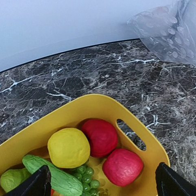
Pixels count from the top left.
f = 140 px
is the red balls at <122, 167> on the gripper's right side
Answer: yes
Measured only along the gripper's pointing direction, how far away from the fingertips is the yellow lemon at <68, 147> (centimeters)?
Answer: around 9.9 centimeters
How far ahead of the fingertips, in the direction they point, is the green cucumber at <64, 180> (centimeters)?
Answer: around 6.4 centimeters
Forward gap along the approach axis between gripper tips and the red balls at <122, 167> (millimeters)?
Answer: around 91 millimeters
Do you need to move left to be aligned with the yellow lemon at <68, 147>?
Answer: yes
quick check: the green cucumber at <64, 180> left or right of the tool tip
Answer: left
